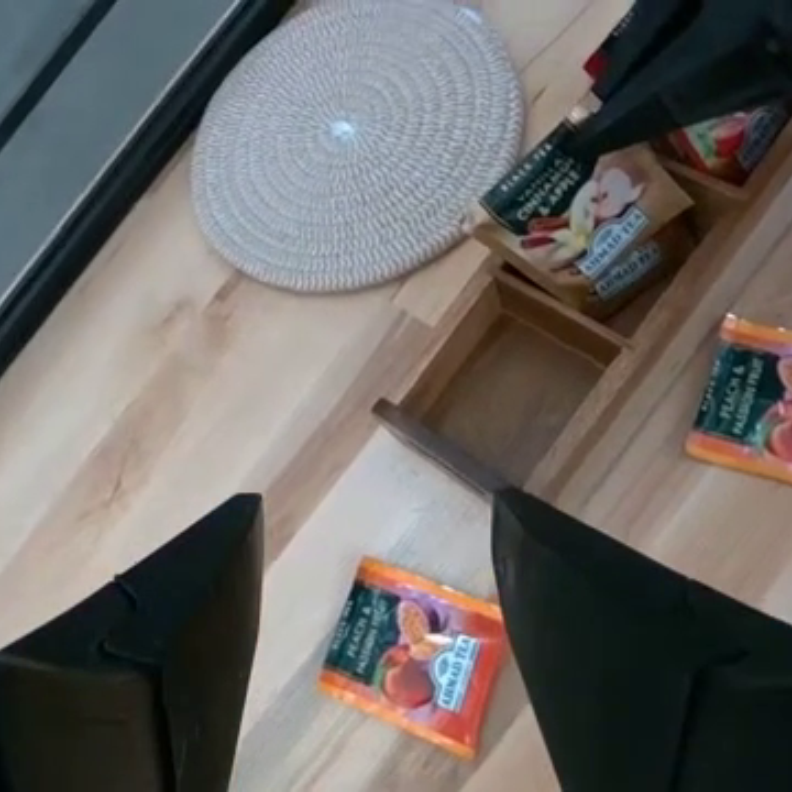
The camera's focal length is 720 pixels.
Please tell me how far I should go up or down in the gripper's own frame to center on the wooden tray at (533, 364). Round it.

down by 0.04 m

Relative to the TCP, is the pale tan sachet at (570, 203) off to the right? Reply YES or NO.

YES

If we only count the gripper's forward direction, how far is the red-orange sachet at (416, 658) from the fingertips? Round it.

0.16 m

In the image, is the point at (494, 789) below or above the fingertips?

below

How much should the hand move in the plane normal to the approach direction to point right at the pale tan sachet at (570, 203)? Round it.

right by 0.09 m; up by 0.03 m

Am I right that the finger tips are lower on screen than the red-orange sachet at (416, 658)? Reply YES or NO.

NO

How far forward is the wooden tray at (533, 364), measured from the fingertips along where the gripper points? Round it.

0.23 m

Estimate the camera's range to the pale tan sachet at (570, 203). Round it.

0.29 m

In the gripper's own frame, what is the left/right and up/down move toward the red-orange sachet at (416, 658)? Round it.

right by 0.03 m; down by 0.16 m

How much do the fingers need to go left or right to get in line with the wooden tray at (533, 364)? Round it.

right by 0.09 m

